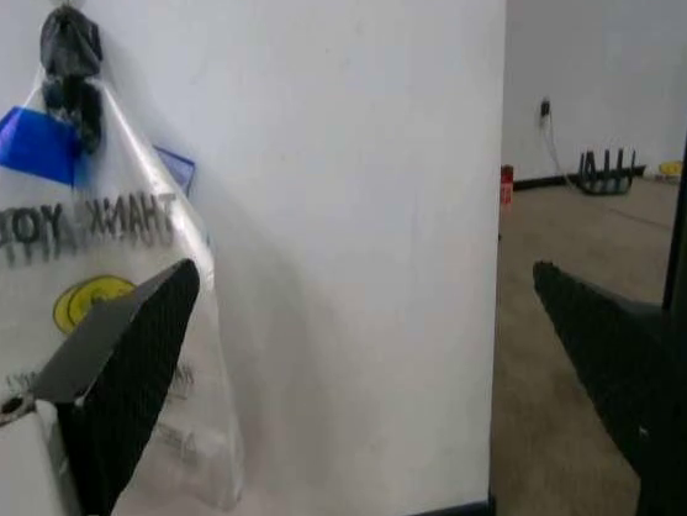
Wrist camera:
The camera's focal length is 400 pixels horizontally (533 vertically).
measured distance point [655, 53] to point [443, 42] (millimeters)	2864
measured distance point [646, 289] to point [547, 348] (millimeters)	580
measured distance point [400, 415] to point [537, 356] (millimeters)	685
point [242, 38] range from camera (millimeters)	459
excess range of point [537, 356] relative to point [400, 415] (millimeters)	521
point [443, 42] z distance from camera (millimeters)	497
